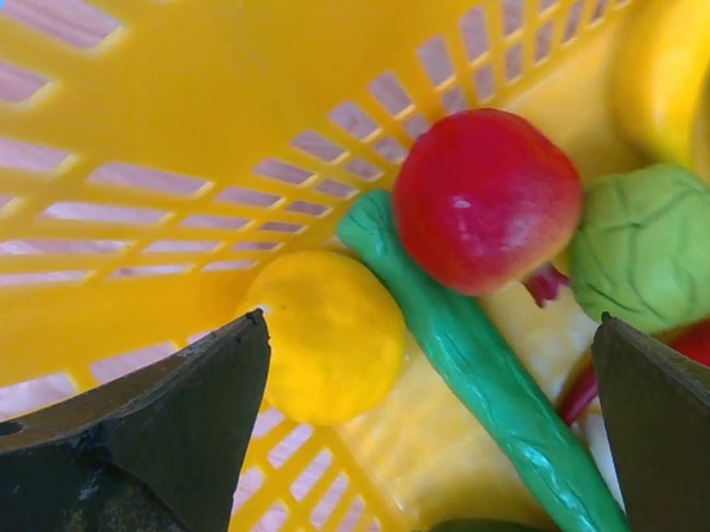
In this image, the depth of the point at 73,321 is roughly 0.187 m.
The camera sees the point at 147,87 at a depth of 0.114 m.
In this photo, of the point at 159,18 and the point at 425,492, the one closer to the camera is the point at 159,18.
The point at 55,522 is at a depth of 0.071 m.
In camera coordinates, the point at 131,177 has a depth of 0.141 m.
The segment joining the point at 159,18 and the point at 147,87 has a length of 0.018 m.
